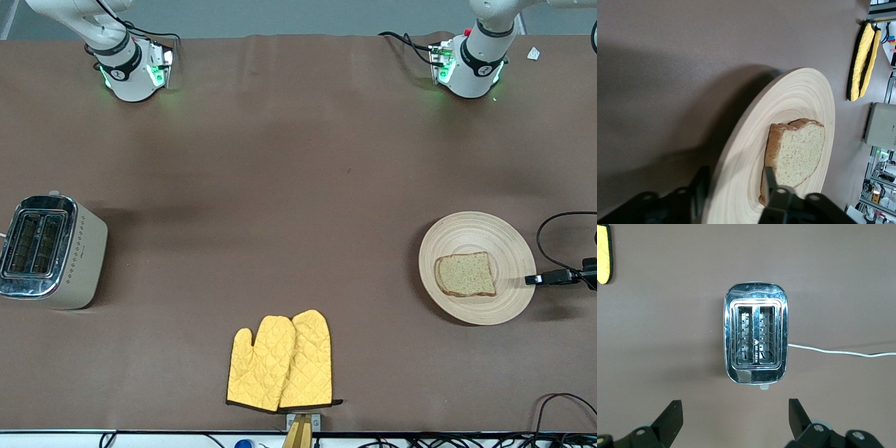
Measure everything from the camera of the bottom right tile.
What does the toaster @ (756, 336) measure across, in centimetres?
around 15.3 centimetres
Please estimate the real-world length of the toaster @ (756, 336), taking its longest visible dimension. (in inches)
around 9.6 inches
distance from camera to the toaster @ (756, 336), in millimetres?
around 431 millimetres
